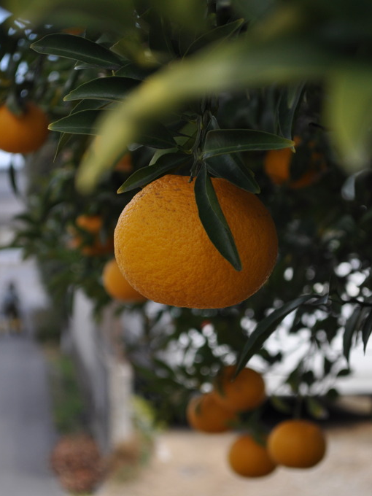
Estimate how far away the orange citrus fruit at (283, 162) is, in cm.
124.5
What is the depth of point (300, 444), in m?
1.254
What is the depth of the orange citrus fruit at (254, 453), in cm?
141.2
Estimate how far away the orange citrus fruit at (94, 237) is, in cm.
145.3
